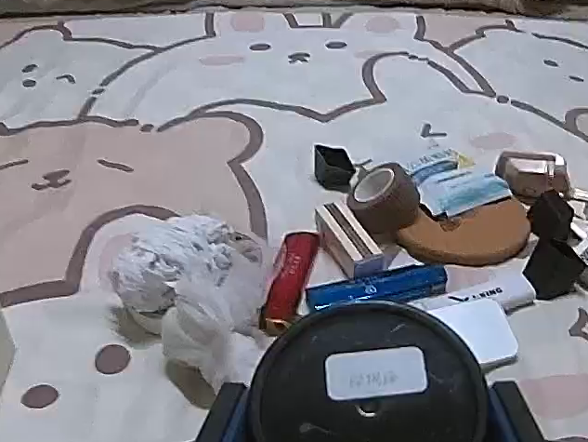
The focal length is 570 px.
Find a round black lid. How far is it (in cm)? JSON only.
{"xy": [367, 405], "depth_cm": 10.9}
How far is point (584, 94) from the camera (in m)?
0.571
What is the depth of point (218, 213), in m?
0.384
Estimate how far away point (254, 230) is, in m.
0.368
